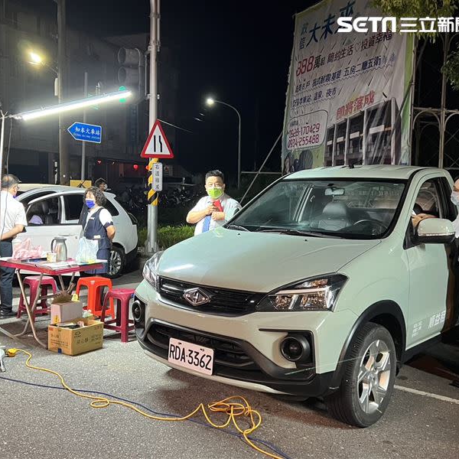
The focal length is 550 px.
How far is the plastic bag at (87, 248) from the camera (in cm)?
593.8
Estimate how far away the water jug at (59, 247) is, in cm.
575.8
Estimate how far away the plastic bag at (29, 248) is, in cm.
596.1
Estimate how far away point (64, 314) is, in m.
5.492
